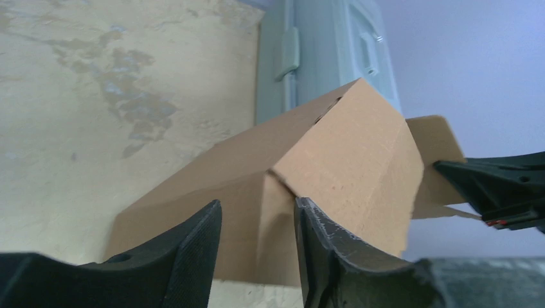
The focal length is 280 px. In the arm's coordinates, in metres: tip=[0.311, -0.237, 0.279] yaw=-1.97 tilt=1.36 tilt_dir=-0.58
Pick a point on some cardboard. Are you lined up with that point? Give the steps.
Cardboard: pixel (339, 153)
Spot straight below the gripper: (261, 201)
Offset right in the image ≈ 0.060 m
Offset up in the image ≈ 0.044 m
Image right, in the arm's axes = (cos(yaw), sin(yaw)) = (cos(-1.97), sin(-1.97)) = (-0.389, -0.921)
Image up, in the arm's axes = (-sin(yaw), cos(yaw)) = (0.921, -0.389)
Move = offset right · image right + offset up · image up = 0.060 · (-0.389, -0.921) + 0.044 · (0.921, -0.389) = (0.017, -0.072) m
Goal = tip + move = (0.311, -0.237) + (0.017, -0.072) = (0.328, -0.309) m
Distance to move = √(0.017² + (-0.072)²) = 0.074 m
Lined up (within 0.02 m)? 0.074 ≥ 0.02, so no
